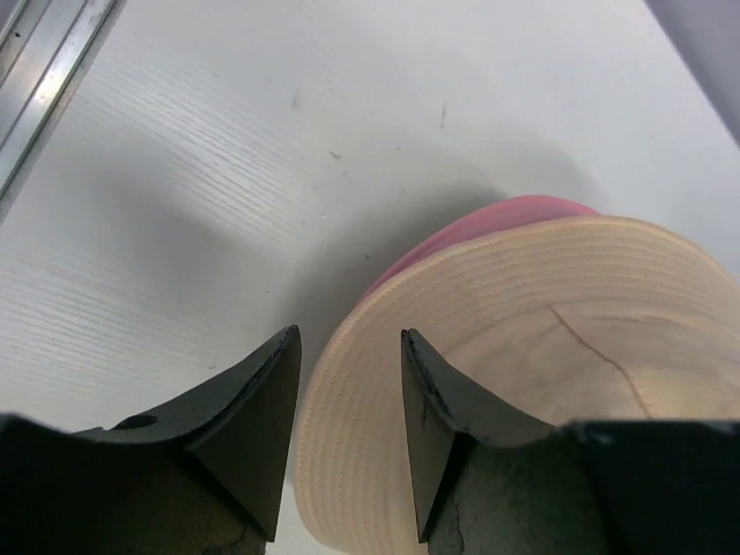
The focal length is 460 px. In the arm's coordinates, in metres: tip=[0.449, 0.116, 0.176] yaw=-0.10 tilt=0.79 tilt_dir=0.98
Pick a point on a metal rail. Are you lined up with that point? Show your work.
Metal rail: pixel (46, 69)
Where the gripper would land, going straight down: (257, 261)
Gap right in the picture ≈ -0.101 m
Gap up in the picture ≈ 0.104 m
Picture right, in the arm's axes = (cos(yaw), sin(yaw)) = (cos(-0.10), sin(-0.10)) = (0.995, -0.100)
Picture up, in the arm's axes = (-sin(yaw), cos(yaw)) = (0.100, 0.995)
Move = gap right × picture right + gap up × picture up = -0.101 × (0.995, -0.100) + 0.104 × (0.100, 0.995) = (-0.090, 0.114) m
New position = tip + move = (0.449, 0.116) + (-0.090, 0.114) = (0.359, 0.230) m
Distance to move = √((-0.090)² + 0.114²) = 0.145 m
Lined up (within 0.02 m)? 0.145 ≥ 0.02, so no
